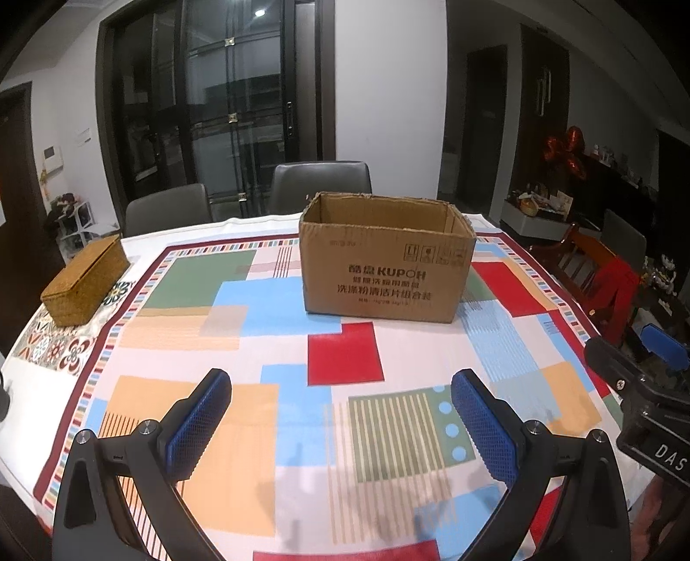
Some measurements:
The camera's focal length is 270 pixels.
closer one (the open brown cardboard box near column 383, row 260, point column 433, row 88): open brown cardboard box near column 383, row 260
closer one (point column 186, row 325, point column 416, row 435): point column 416, row 435
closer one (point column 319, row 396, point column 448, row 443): point column 448, row 443
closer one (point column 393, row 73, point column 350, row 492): point column 350, row 492
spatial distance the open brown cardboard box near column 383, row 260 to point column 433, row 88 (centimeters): 134
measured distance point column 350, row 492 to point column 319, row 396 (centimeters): 12
